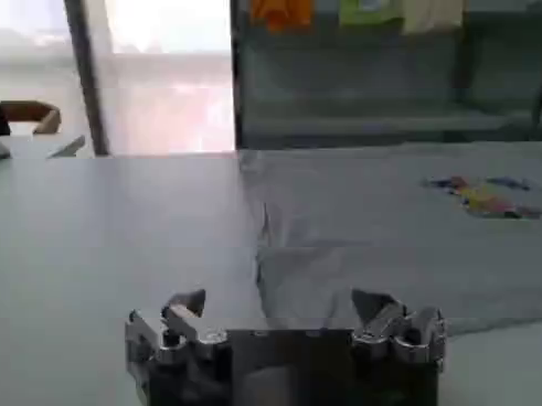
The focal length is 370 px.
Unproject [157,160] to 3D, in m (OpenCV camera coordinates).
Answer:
(-0.202, -0.075, 0.640)

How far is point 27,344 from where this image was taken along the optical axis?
249 millimetres

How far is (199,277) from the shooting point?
322 mm

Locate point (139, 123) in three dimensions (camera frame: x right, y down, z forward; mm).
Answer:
(-645, -392, 1765)

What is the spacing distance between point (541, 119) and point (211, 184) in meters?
1.157

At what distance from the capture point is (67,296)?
29.9 cm

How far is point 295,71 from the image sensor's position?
1501 millimetres

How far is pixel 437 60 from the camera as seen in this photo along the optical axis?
5.038 feet

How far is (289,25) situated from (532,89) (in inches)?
31.38

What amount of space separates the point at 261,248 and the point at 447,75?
1533 mm

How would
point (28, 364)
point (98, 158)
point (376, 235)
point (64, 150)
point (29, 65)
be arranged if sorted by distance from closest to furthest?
point (28, 364)
point (376, 235)
point (98, 158)
point (64, 150)
point (29, 65)

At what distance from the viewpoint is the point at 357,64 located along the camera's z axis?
4.963 ft

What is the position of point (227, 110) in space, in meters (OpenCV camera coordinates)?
(-0.208, -0.440, 1.741)

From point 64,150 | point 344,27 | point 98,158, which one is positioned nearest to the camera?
point 98,158

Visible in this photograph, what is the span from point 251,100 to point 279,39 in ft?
0.864

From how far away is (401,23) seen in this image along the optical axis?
1.113 meters

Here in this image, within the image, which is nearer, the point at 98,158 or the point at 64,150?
the point at 98,158

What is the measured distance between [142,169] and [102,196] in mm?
116

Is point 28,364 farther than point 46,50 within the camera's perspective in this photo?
No

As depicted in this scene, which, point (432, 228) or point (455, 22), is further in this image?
point (455, 22)

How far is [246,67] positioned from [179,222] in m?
1.198

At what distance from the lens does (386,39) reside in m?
1.486

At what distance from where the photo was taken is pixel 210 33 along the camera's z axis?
1.611 meters
